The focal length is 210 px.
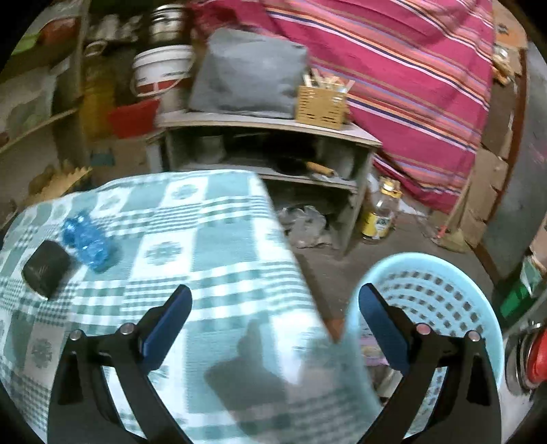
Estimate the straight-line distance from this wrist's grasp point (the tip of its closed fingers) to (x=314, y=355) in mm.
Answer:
84

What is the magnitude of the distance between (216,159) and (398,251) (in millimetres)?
1023

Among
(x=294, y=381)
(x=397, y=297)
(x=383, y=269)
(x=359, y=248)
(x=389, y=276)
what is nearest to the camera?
(x=294, y=381)

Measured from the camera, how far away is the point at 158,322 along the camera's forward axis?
0.229ft

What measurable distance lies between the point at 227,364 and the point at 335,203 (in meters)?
0.91

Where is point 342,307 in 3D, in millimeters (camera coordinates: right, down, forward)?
(262, 322, 740)

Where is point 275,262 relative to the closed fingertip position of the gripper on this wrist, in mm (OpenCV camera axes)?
(0, 7, 108)

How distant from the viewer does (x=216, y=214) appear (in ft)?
1.00

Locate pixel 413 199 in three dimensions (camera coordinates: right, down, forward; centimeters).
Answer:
(94.2, -16.7, 119.6)

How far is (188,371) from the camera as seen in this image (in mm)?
132

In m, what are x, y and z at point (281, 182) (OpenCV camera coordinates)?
(0.032, -0.195, 0.967)

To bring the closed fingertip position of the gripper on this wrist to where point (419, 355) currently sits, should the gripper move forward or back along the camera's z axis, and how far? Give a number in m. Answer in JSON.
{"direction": "back", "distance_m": 0.080}

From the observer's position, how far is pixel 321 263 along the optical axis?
906 millimetres

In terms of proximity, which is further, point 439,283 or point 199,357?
point 439,283

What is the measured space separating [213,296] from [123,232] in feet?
0.62

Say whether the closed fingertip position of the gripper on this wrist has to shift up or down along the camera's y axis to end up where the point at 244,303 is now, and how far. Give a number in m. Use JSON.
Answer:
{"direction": "down", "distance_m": 0.040}

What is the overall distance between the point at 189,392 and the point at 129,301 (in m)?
0.12

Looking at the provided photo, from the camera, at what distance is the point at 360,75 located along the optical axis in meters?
0.73

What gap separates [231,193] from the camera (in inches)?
13.96

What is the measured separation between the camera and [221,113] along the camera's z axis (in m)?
0.73

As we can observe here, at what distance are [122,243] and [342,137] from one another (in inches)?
24.92

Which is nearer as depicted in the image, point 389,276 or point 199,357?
point 199,357

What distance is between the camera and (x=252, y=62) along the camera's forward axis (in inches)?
22.02

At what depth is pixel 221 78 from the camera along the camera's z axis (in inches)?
24.47

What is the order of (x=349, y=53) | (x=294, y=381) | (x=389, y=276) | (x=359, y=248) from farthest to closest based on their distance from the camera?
1. (x=359, y=248)
2. (x=349, y=53)
3. (x=389, y=276)
4. (x=294, y=381)

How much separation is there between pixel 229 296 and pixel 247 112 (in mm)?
681

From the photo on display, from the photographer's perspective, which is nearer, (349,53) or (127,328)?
(127,328)
